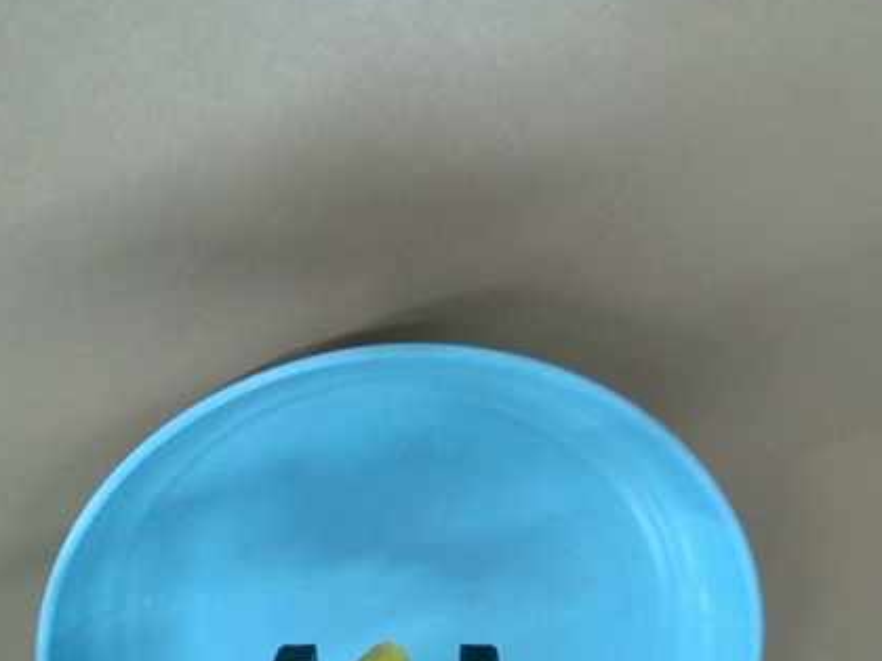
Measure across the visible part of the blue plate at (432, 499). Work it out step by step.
True span ≈ 18.1 cm
Opposite edges: (53, 570), (749, 555)
Span in pixels = sqrt((749 - 53)^2 + (570 - 555)^2) = 696 px
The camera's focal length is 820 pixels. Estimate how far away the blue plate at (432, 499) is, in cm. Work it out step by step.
Depth = focal length * true span / span in pixels = 820 * 18.1 / 696 = 21.3 cm
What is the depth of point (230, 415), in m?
0.21
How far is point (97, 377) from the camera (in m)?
0.22
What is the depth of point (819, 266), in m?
0.23
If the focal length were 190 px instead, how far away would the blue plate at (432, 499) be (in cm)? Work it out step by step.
Depth = focal length * true span / span in pixels = 190 * 18.1 / 696 = 4.9 cm
